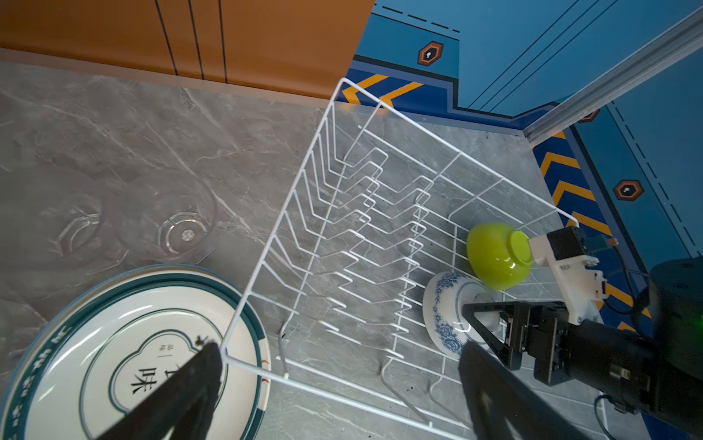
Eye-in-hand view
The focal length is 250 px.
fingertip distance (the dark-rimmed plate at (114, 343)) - 26.2 cm
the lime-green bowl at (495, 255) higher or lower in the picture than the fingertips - higher
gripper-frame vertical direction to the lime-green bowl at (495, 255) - down
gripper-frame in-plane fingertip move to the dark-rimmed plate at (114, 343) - left 21.3 cm; down 11.7 cm
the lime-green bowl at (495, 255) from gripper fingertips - 38.4 cm
